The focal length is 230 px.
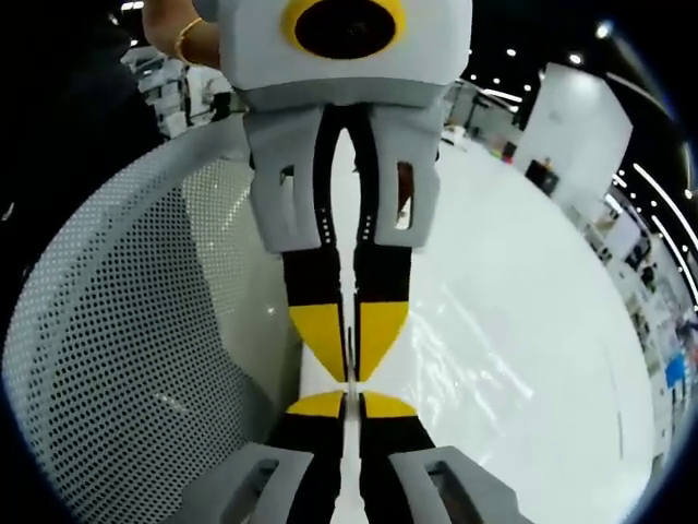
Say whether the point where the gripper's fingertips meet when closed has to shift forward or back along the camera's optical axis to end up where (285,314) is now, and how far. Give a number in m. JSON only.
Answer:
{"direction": "forward", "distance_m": 0.070}

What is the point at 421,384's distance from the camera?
0.177 m

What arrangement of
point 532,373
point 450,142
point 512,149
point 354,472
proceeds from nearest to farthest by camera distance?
point 354,472, point 532,373, point 450,142, point 512,149

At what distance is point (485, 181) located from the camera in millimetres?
609

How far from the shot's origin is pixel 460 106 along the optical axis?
3.515m

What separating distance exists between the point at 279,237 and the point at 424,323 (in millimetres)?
177

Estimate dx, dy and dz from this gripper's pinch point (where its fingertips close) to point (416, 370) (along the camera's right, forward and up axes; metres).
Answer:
(0.046, 0.058, -0.025)

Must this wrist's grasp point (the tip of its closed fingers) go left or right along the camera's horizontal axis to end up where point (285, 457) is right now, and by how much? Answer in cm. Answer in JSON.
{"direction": "left", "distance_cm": 3.0}

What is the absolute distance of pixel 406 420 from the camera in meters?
0.073

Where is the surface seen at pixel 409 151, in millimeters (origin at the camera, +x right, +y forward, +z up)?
(22, 74, 47)

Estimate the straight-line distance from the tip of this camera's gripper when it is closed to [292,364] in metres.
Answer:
0.073

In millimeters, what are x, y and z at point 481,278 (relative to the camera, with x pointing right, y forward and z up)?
(181, 282, -1)

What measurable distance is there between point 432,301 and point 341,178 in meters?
0.274

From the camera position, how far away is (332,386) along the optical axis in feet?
0.543

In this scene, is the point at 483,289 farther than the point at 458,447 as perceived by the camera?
Yes

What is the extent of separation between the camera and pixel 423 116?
2.60 inches

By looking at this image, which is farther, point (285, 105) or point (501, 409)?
point (501, 409)

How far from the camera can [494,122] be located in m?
3.138

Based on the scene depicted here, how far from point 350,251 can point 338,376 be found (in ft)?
0.569

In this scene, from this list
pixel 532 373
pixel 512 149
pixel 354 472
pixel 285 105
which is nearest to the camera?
pixel 285 105

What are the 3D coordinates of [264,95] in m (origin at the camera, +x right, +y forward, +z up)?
(-0.028, 0.055, 0.061)

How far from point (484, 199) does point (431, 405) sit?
1.718 feet

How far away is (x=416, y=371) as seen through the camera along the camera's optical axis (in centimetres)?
18.5

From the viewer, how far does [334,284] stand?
9.8cm

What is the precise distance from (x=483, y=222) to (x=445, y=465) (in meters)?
0.457

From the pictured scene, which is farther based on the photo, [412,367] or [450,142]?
[450,142]

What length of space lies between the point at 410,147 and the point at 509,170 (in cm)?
134.0
